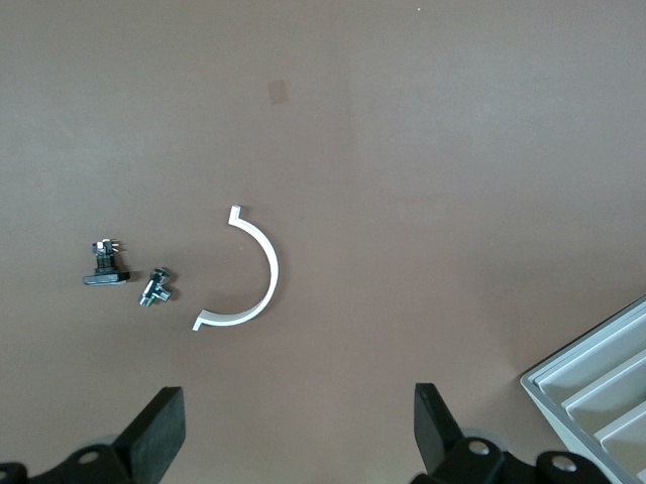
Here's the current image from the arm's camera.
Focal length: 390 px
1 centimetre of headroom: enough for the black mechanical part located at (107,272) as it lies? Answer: no
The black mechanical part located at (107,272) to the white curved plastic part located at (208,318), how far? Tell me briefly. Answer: Somewhere around 15.8 centimetres.
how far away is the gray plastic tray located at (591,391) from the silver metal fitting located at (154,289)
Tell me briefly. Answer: 62.0 centimetres
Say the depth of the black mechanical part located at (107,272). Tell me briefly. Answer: 56.1 centimetres or so.
